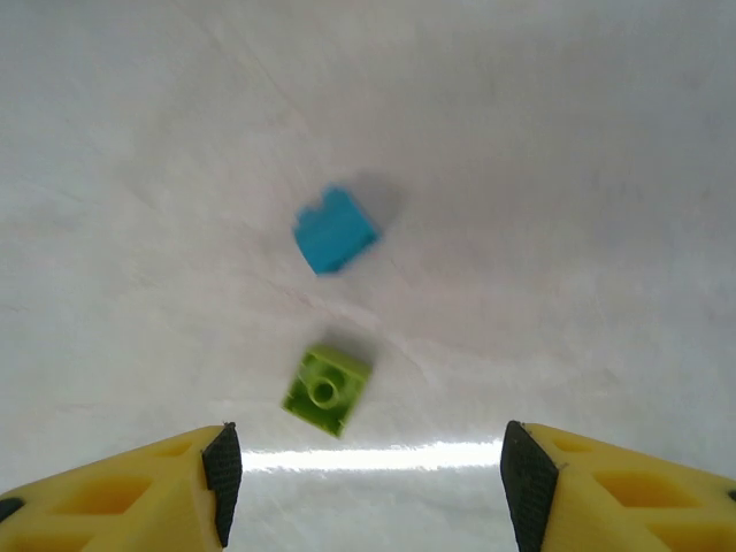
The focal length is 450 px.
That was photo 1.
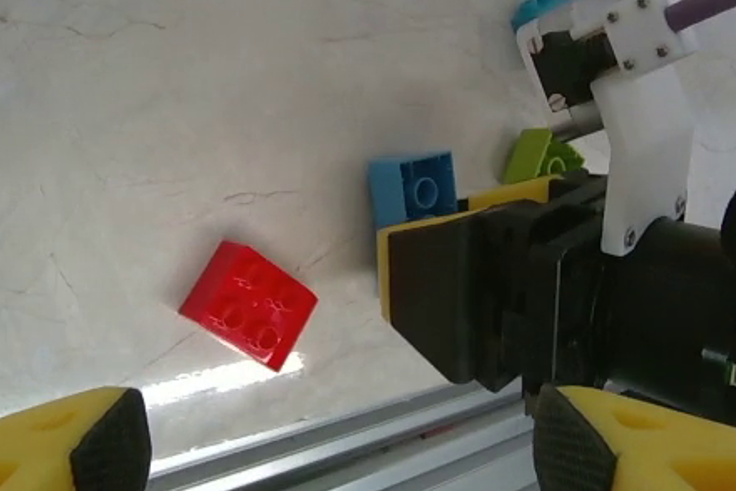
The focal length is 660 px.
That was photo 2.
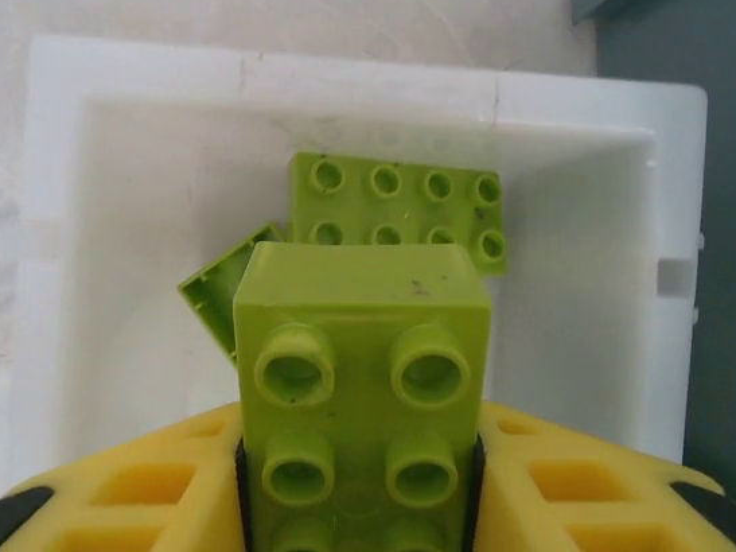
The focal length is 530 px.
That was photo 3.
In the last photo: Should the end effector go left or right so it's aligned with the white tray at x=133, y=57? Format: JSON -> {"answer": "left"}
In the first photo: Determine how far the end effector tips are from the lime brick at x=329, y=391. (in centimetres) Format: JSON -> {"answer_cm": 12.2}
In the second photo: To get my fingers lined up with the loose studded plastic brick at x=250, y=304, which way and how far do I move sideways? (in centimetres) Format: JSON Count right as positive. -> {"right_cm": -3.1}
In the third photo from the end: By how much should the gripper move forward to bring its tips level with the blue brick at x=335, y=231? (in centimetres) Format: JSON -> {"answer_cm": 11.7}
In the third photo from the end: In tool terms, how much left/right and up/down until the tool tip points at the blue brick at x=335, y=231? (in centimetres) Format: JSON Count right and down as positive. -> {"right_cm": -1.4, "down_cm": -0.4}
